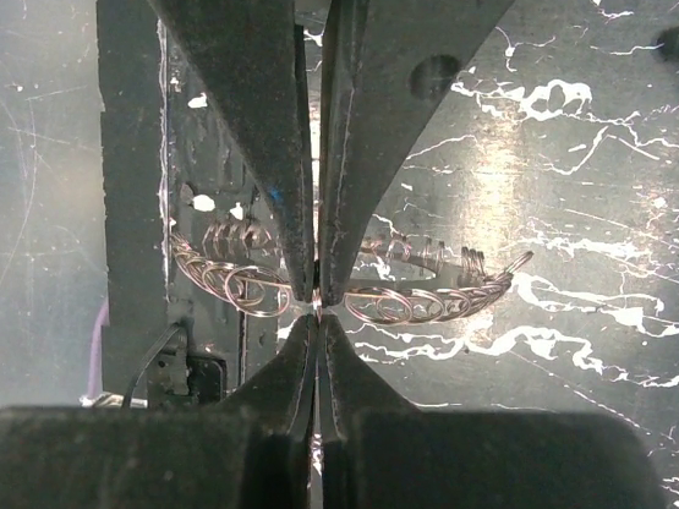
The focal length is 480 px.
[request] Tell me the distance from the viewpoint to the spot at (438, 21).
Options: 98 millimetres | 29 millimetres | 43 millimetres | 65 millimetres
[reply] 65 millimetres
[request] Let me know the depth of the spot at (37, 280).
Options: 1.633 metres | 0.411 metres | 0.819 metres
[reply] 0.411 metres
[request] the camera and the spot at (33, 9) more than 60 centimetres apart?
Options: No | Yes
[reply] No
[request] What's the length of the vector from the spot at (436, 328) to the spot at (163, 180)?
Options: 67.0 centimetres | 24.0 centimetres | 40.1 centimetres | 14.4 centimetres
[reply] 24.0 centimetres
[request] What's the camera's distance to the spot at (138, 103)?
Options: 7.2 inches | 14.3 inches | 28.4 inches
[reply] 14.3 inches
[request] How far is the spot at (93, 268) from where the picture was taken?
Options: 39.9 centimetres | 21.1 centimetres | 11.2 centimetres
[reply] 39.9 centimetres
